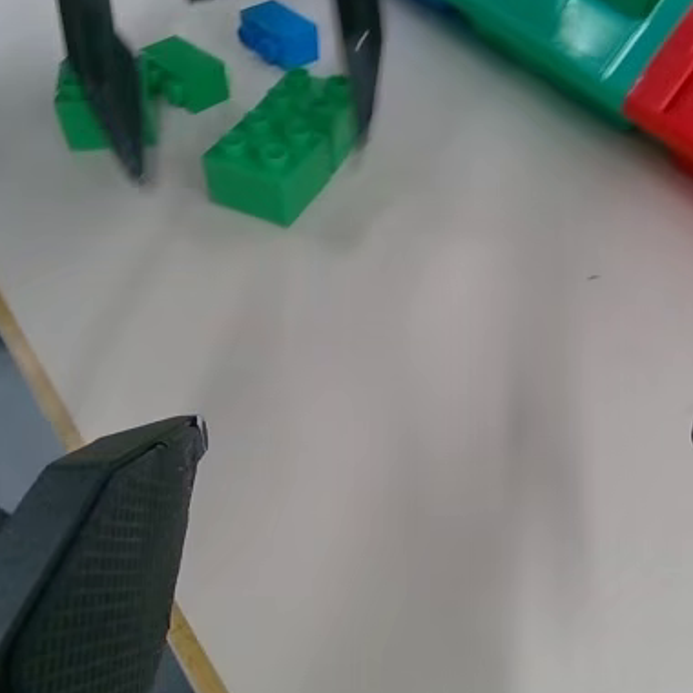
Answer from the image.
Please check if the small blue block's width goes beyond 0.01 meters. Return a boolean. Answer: True
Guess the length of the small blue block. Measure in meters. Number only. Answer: 0.036
